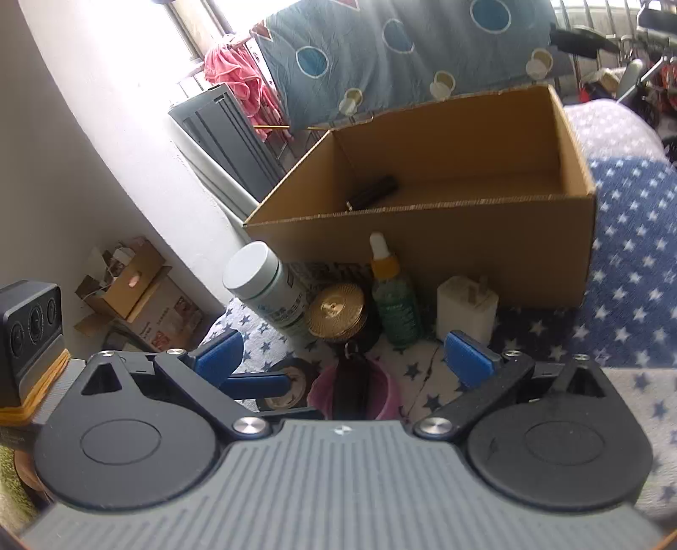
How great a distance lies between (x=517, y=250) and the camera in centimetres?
21.0

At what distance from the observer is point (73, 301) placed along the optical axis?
1156 mm

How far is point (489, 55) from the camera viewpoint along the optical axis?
1423 millimetres

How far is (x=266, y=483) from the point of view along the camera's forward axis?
41 mm

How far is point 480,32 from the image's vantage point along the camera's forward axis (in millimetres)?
1342

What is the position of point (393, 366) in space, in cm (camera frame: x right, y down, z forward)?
(4.6, 9.6, 27.6)

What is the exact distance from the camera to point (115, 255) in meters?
1.13

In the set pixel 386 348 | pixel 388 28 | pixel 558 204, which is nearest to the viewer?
pixel 558 204

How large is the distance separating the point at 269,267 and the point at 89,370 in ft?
0.79

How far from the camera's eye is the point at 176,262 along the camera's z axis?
1.18 m

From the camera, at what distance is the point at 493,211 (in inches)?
7.73

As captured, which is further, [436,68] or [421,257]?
[436,68]

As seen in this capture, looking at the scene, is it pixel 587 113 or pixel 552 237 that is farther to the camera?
pixel 587 113

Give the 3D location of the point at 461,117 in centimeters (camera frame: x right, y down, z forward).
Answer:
(16.2, -19.5, 38.0)

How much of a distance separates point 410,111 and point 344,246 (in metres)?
0.25

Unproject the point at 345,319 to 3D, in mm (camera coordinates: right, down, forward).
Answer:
(2, 52, 282)

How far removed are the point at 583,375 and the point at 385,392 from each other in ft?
0.65

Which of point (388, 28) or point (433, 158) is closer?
point (433, 158)

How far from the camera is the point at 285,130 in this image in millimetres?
2264

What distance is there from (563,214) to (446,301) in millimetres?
115

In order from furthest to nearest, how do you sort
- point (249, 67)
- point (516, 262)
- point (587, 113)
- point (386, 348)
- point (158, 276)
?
point (249, 67) > point (158, 276) > point (587, 113) > point (386, 348) > point (516, 262)

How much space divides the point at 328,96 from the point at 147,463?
2226 millimetres

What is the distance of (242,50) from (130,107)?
137.1 centimetres
